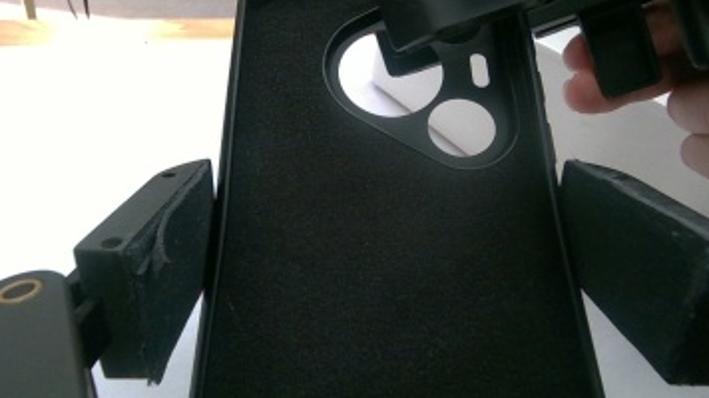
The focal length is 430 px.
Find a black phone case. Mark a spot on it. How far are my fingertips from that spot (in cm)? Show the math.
Where the fingertips would meet: pixel (379, 187), depth ≈ 11.2 cm
Black phone case: pixel (391, 305), depth ≈ 8.3 cm
Forward = object depth - fingertip depth = 8.3 - 11.2 = -2.9 cm
Right of the fingertips ≈ 0.0 cm
Down from the fingertips ≈ 2.2 cm
Total distance = √(forward² + right² + down²) = √((-2.9)² + 0.0² + 2.2²) = 3.6 cm
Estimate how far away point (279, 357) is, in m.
0.078
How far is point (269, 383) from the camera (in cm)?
7.6
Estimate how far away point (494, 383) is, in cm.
7.6
